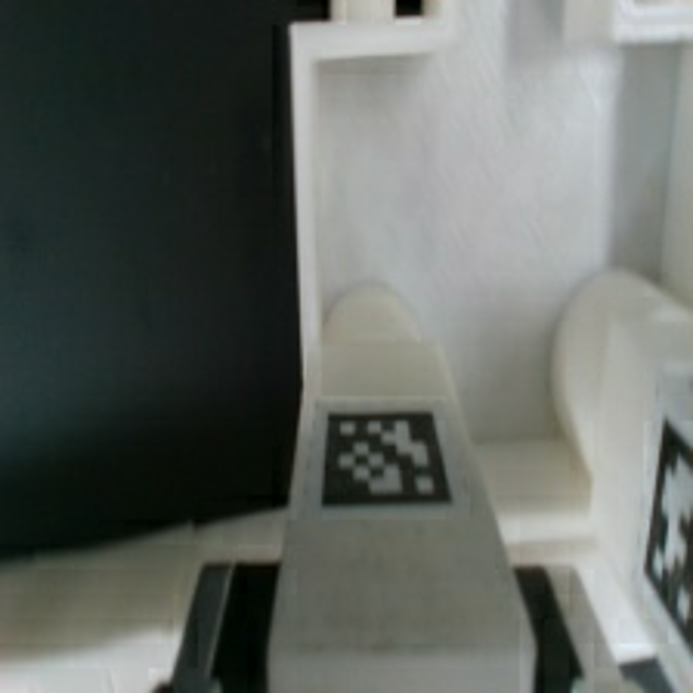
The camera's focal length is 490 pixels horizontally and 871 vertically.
What distance is the point at x=242, y=279 from the camera at? A rough figure will do. About 14 cm.
Estimate the distance from the camera to the point at x=140, y=638. A rough figure will do. About 13 cm.
What's the 3D distance the point at x=221, y=338 to the point at x=187, y=100? A rough figure will do. About 4 cm.
Compared with the point at x=635, y=375, is the point at x=187, y=100 closer to the camera? No.
